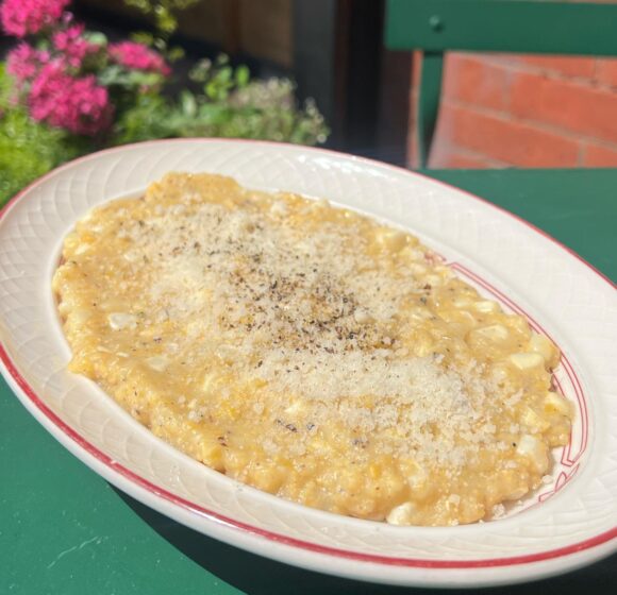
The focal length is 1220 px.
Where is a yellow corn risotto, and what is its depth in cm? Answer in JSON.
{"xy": [309, 352], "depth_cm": 42.0}
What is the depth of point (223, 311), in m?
0.429
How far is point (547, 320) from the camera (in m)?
0.443
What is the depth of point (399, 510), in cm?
38.8
